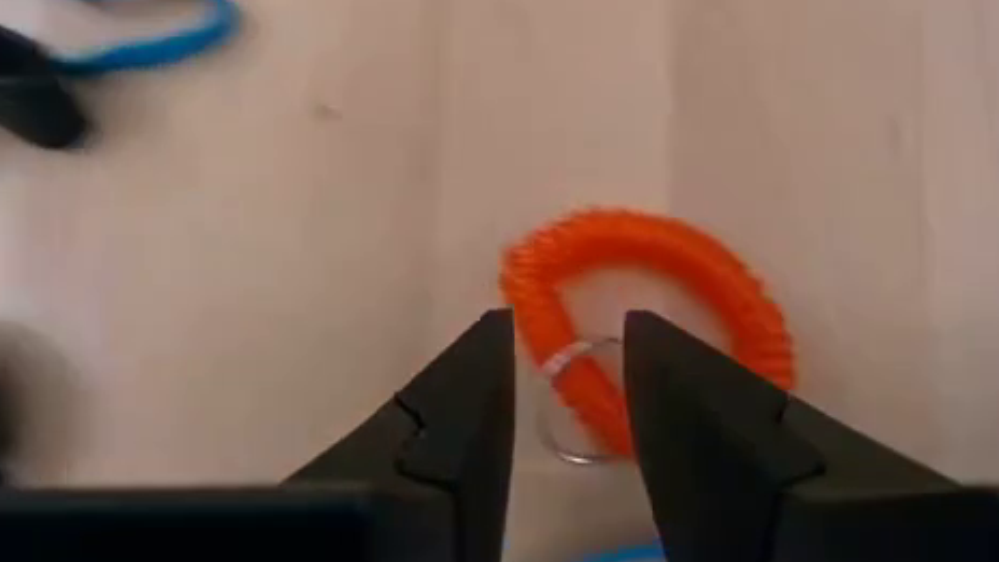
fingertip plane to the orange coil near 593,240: 25mm
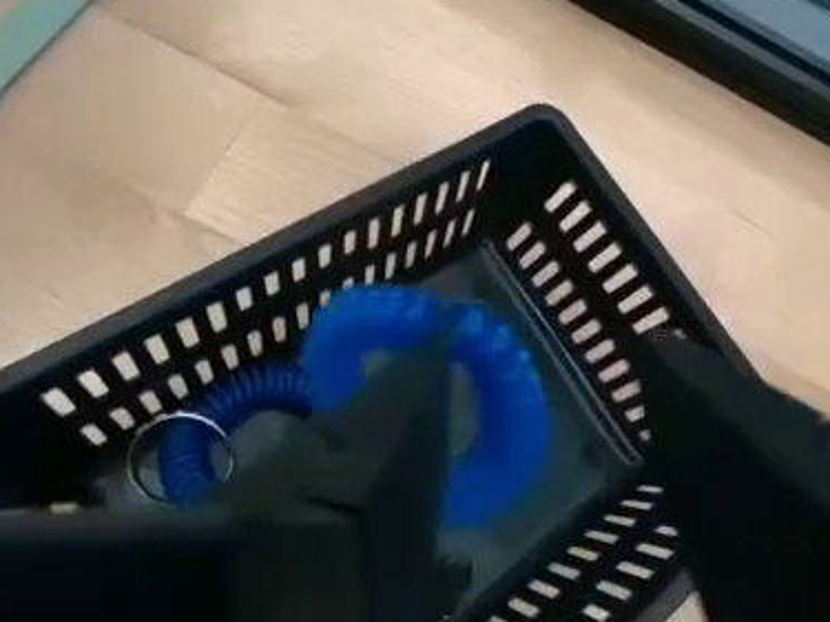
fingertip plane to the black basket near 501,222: 110mm
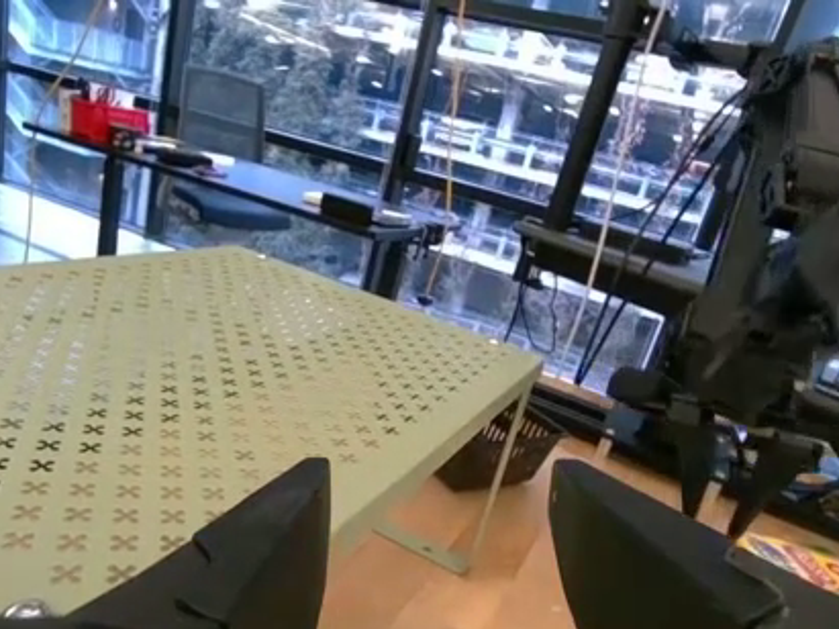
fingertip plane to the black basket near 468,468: 381mm
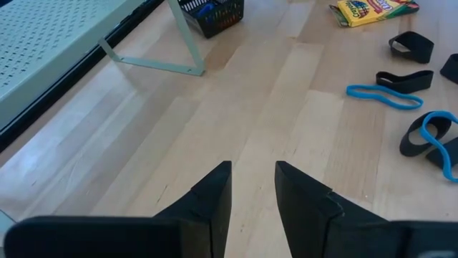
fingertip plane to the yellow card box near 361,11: 317mm
